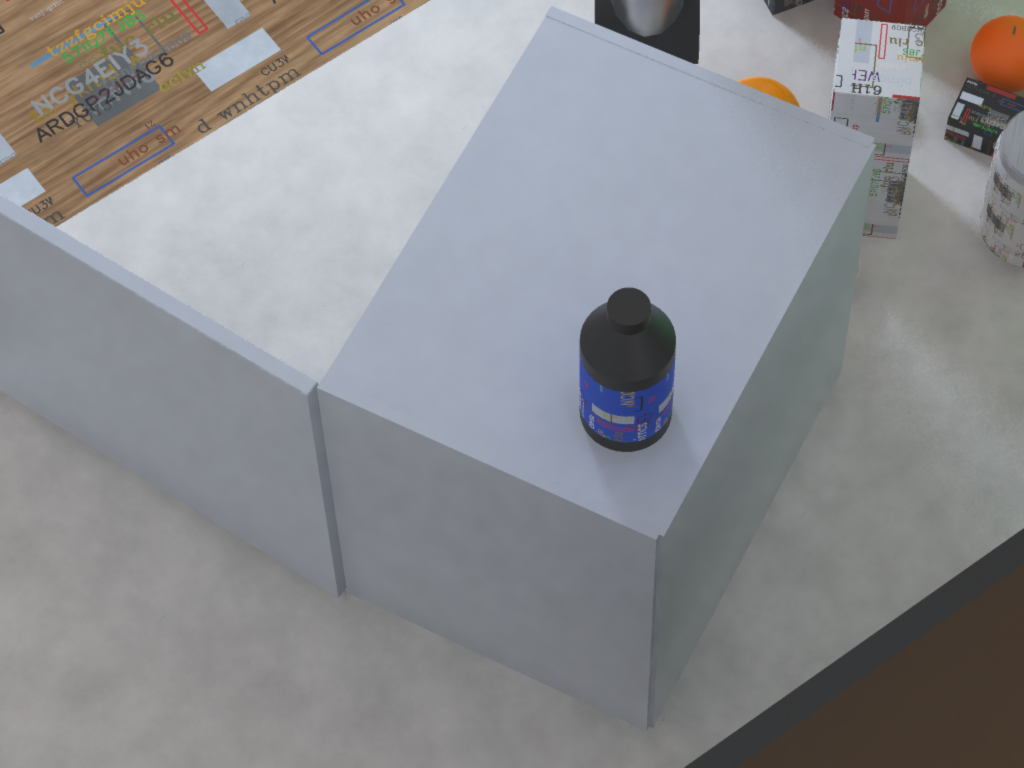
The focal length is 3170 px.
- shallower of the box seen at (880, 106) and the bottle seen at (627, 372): the bottle
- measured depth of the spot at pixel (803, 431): 263 cm
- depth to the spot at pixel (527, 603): 243 cm
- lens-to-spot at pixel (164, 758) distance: 253 cm
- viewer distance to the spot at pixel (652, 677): 245 cm
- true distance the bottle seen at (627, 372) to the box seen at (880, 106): 51 cm
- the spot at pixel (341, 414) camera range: 231 cm
